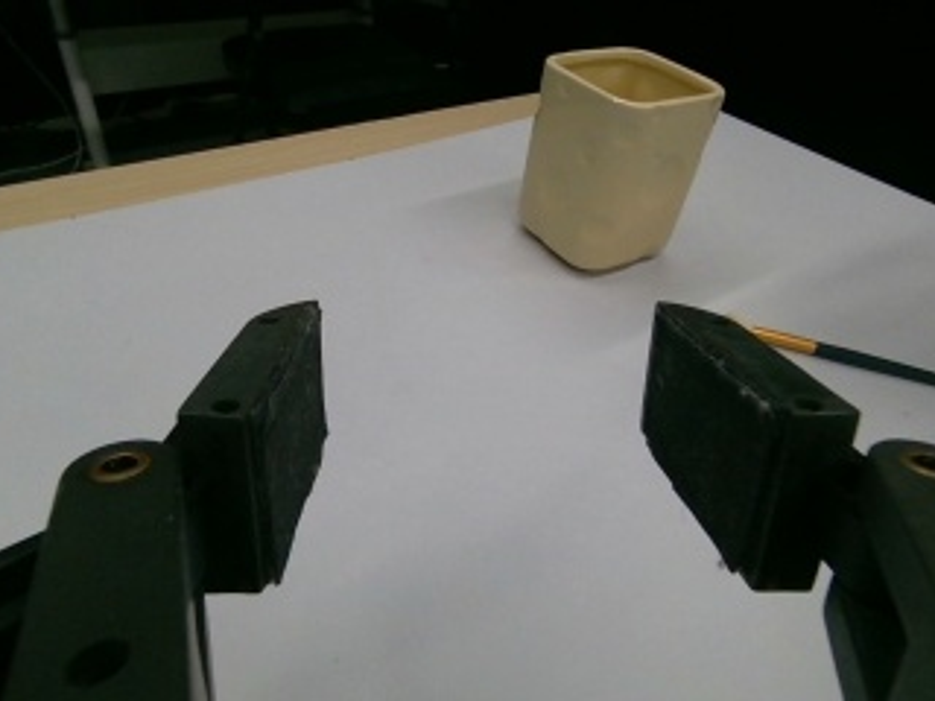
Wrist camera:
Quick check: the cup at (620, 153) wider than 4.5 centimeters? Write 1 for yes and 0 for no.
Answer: 1
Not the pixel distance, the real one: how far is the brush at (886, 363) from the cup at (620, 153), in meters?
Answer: The real-world distance between the brush at (886, 363) and the cup at (620, 153) is approximately 0.189 meters.
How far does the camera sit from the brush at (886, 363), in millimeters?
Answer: The distance from the camera to the brush at (886, 363) is 349 millimeters.
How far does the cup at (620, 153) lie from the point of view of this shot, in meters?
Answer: Relative to the camera, the cup at (620, 153) sits at a depth of 0.339 meters.
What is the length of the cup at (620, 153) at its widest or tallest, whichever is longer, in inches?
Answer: The length of the cup at (620, 153) is about 5.5 inches.
